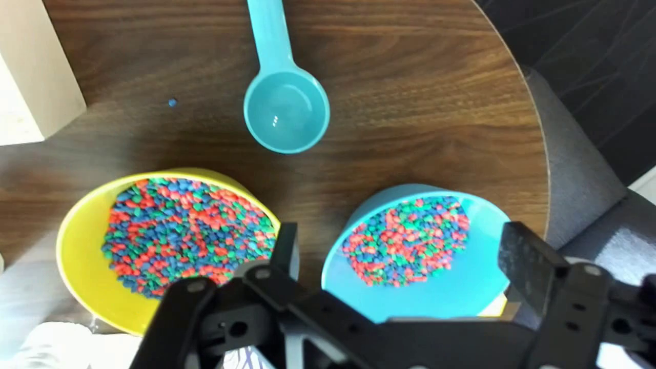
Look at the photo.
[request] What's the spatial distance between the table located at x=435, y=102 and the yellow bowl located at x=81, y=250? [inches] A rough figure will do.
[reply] Around 12 in, point to point.
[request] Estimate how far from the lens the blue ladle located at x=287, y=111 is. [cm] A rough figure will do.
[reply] 29 cm or so.
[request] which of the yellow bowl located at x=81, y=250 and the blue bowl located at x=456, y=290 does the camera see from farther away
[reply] I think the blue bowl.
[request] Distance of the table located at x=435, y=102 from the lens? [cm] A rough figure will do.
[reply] 32 cm from the camera.
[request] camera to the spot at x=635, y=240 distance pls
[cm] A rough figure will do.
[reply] Close to 108 cm.
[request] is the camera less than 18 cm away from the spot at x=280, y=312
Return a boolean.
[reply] True
